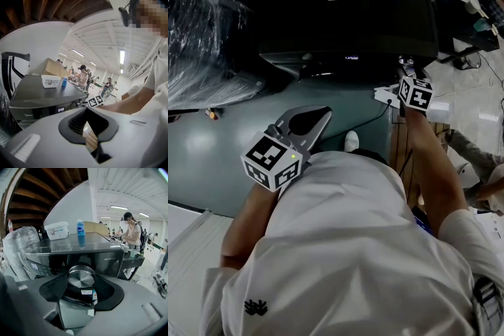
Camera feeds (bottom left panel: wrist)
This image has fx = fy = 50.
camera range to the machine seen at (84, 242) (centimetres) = 14.4
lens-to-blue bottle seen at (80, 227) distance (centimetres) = 30.7
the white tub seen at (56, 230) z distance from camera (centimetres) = 27.7
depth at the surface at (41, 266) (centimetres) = 12.6
